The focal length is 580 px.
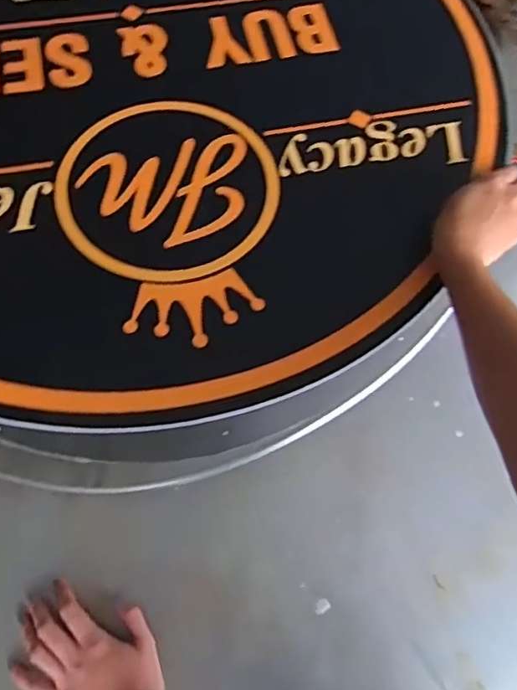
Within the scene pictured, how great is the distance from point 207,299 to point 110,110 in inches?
10.61

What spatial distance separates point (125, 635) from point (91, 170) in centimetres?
46.9

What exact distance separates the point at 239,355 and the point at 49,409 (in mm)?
180

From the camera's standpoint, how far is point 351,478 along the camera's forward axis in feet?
2.139

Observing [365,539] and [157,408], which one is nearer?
[157,408]

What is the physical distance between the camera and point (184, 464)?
24.47 inches

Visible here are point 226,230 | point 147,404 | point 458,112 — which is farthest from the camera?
point 458,112

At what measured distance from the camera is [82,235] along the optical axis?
0.570 meters

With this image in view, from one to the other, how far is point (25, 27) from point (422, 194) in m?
0.531

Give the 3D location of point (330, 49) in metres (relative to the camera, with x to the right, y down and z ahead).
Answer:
(0.090, -0.377, 0.714)

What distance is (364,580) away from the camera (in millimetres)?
621

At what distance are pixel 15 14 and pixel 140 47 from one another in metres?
0.172

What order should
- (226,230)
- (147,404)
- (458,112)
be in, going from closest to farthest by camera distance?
(147,404)
(226,230)
(458,112)

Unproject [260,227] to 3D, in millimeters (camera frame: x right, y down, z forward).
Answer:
(0, -124, 590)

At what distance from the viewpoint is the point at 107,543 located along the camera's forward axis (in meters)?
0.594

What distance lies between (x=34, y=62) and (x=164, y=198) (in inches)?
10.13

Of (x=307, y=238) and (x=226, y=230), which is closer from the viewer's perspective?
(x=226, y=230)

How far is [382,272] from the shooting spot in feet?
2.359

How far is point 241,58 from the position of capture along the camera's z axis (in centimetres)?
68.7

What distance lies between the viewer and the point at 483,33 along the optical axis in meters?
0.728

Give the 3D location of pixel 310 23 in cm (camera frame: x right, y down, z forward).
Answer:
(6.5, -41.5, 71.9)

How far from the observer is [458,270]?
0.535m

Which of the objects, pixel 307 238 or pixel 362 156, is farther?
pixel 307 238
